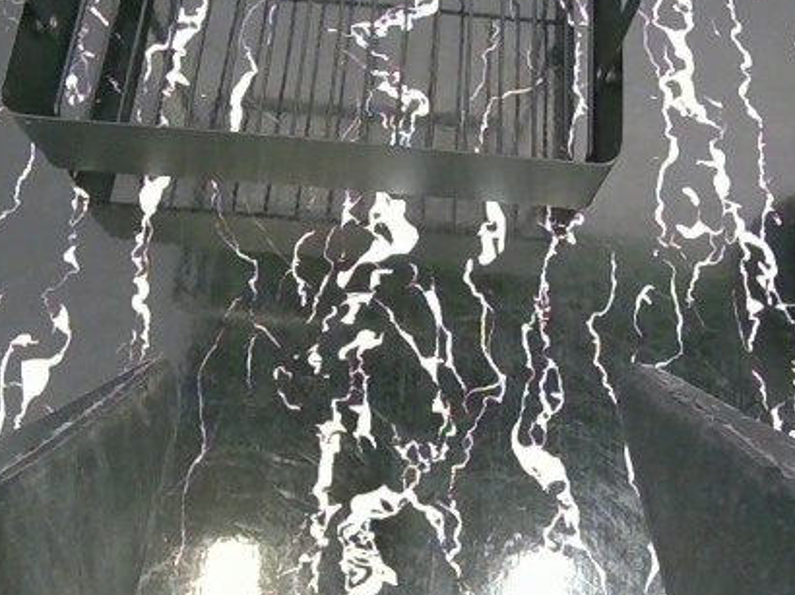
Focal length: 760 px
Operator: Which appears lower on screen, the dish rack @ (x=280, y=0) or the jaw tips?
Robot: the jaw tips
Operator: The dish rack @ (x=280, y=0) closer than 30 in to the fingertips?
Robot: yes
